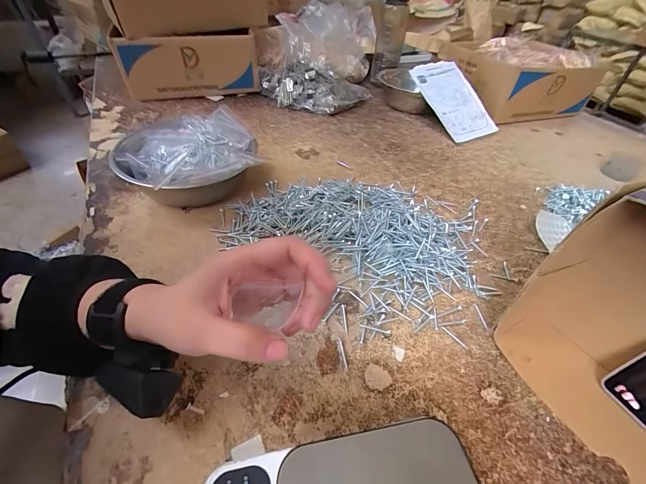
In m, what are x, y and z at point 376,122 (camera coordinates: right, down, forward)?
(0.133, -0.295, 0.744)

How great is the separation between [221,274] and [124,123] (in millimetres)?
651

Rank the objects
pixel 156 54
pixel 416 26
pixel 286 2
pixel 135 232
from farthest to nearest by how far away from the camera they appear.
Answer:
pixel 416 26 → pixel 286 2 → pixel 156 54 → pixel 135 232

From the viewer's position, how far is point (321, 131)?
685 millimetres

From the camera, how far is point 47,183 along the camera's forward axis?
71.61 inches

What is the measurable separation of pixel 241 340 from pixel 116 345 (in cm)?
12.0

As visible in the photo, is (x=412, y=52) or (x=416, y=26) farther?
(x=416, y=26)

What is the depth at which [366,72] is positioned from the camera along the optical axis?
1.01 meters

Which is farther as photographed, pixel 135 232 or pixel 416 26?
pixel 416 26

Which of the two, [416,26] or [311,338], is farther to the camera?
[416,26]

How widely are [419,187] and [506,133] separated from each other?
391 millimetres

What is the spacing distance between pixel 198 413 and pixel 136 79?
79.2cm

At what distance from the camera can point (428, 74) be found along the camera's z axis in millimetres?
727

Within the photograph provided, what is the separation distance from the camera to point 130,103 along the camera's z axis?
28.58 inches

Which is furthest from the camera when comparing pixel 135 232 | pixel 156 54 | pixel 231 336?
pixel 156 54

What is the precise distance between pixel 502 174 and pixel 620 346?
1.275 feet

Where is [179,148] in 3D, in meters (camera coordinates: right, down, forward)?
(-0.205, -0.134, 0.430)

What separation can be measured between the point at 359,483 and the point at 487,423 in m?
0.14

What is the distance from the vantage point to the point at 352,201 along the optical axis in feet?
1.60

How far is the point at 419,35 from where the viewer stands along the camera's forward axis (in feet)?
7.56

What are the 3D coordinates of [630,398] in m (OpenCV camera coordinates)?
(0.287, 0.146, 0.281)

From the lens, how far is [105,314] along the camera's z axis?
0.700 ft

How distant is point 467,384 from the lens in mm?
296
